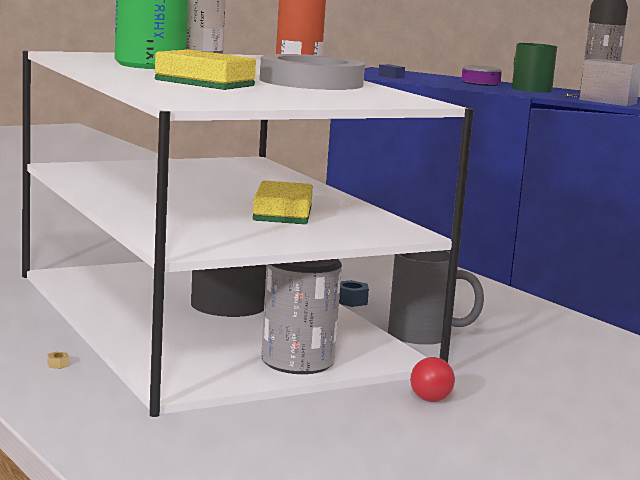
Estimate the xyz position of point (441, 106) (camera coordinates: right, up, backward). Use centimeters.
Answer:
(11.7, 12.9, -111.0)

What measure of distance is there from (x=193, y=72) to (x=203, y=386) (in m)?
0.307

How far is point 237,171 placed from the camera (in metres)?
1.408

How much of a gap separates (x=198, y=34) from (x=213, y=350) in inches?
14.85

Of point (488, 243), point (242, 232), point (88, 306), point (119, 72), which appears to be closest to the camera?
point (242, 232)

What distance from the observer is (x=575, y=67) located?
536.7 centimetres

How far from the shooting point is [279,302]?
3.647 ft

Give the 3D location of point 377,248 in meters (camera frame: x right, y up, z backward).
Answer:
(0.055, -0.008, -1.099)

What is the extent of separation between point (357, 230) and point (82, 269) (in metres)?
0.426

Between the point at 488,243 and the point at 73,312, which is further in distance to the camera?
the point at 488,243

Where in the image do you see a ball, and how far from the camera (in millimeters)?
(432, 379), 1081 millimeters

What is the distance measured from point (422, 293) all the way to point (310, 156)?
3762 mm

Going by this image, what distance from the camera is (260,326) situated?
1.259 metres

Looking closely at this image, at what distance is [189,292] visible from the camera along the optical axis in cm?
136.0

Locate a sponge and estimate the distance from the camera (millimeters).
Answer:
[283,202], 1162 millimeters

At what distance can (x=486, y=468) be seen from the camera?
0.969m

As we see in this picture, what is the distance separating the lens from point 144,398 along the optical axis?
3.444 feet

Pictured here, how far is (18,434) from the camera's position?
3.187 feet

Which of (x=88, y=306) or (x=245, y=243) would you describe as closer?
(x=245, y=243)
